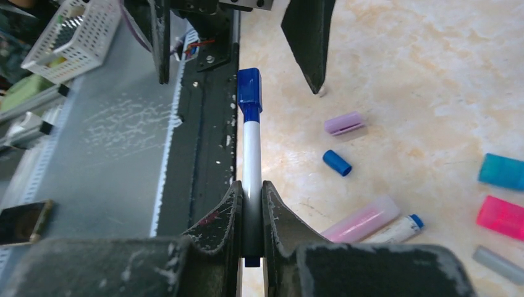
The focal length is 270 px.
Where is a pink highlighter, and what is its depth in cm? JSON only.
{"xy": [368, 219], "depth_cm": 24.8}
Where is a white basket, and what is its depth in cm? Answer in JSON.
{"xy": [84, 51], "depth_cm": 64.1}
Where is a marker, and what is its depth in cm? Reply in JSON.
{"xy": [408, 225], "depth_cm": 23.1}
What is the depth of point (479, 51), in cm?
28.7
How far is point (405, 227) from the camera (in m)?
0.23
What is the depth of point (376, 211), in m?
0.25
